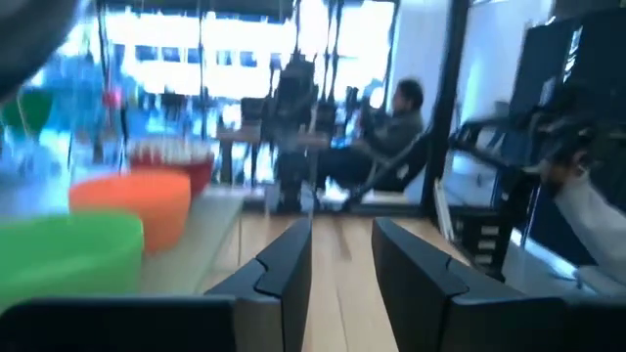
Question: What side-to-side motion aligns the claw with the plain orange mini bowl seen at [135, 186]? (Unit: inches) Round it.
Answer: 9 in left, approximately.

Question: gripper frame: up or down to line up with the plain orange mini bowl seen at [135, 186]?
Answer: The gripper should go down.

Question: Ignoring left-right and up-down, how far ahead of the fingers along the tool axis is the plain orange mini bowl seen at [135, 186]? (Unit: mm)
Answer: 266 mm from the fingertips.

